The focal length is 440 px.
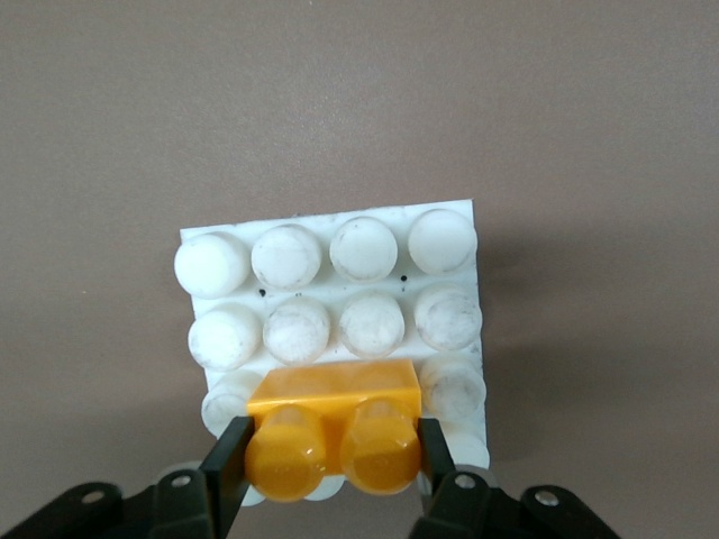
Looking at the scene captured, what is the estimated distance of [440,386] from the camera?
0.185 metres

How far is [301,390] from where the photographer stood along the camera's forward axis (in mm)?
164

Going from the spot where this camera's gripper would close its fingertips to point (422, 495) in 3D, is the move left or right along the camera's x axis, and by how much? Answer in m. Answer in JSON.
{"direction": "right", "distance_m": 0.029}

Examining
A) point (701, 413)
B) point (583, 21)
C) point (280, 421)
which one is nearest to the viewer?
point (280, 421)

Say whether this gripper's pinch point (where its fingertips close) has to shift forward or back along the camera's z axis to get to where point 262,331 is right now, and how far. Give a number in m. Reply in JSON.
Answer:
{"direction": "forward", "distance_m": 0.028}

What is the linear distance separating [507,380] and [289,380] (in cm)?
10.3

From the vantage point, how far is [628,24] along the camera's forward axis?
0.583 ft

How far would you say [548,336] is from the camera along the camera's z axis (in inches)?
7.93

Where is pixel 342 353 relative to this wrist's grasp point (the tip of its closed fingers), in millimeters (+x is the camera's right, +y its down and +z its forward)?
(1, -27, 29)

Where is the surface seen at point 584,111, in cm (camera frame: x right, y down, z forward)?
(9.4, -6.9, 18.4)

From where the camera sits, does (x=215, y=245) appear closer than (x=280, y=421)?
No

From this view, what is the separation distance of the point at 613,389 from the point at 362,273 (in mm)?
134

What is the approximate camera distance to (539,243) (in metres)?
0.194

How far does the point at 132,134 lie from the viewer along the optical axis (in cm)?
18.8

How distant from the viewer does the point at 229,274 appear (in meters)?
0.180

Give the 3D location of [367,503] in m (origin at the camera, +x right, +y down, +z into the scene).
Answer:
(0.002, 0.116, 0.218)

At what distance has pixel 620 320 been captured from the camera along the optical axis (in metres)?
0.199

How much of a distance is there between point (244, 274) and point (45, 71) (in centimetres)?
12.1

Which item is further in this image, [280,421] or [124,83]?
[124,83]

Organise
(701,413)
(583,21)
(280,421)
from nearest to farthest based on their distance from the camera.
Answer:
1. (280,421)
2. (583,21)
3. (701,413)

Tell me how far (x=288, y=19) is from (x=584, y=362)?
201 mm

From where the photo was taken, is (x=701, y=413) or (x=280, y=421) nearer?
(x=280, y=421)

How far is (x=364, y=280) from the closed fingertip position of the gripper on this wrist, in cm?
6.3

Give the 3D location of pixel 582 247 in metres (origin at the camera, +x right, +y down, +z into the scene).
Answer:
(0.098, -0.012, 0.194)

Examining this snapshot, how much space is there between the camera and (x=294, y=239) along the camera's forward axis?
17.8 cm

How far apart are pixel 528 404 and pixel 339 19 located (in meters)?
0.192

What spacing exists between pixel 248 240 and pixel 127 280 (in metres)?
0.062
